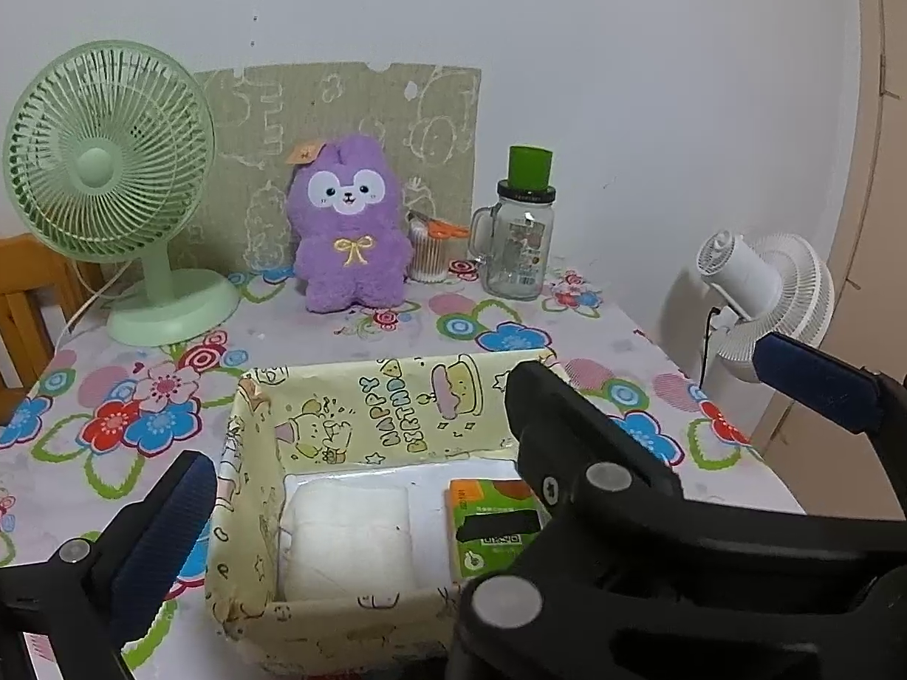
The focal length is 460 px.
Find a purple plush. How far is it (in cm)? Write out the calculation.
Location: (354, 252)
Opposite edges: (295, 230), (398, 217)
Size in the image = sqrt((398 - 295)^2 + (230 - 217)^2) = 104 px
Actual size ≈ 12.3 cm
Distance = focal length * actual size / size in the image = 460 * 12.3 / 104 = 54.4 cm
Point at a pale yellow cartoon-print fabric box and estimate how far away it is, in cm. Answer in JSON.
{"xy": [317, 419], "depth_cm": 27.6}
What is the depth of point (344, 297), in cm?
51.5
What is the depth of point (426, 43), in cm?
51.4
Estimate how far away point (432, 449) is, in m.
0.30
